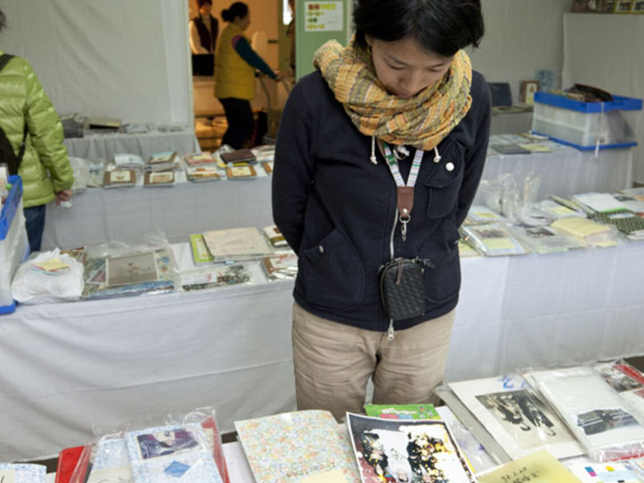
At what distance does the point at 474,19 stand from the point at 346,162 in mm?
345

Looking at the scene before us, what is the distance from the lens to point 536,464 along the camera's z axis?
1.14 m

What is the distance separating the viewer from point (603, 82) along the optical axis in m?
5.64

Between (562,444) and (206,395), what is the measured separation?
1.22 m

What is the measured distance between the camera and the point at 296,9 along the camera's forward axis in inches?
207

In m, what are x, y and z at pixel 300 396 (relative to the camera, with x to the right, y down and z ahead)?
(-0.05, 0.37, 1.44)

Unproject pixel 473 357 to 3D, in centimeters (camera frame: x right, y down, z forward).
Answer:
(55, 42, 227)

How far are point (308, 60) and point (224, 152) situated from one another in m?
2.20

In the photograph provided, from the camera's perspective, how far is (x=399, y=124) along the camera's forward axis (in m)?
1.10

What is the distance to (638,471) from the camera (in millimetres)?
1155

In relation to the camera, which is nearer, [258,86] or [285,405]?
[285,405]

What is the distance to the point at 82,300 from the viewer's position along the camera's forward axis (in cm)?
185

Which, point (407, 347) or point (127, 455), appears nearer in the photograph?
point (127, 455)

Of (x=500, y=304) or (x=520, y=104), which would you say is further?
(x=520, y=104)

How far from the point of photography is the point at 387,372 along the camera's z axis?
1.37 metres

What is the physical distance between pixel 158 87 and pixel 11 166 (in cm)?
289

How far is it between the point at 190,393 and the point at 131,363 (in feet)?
0.75

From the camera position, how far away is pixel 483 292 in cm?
219

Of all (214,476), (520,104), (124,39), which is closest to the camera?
(214,476)

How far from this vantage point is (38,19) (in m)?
4.40

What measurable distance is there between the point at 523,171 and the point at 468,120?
2551 mm

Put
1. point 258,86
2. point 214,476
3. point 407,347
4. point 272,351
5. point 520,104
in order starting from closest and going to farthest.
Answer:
point 214,476 → point 407,347 → point 272,351 → point 520,104 → point 258,86

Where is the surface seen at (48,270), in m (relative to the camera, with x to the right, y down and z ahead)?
(-0.85, 0.09, 1.84)
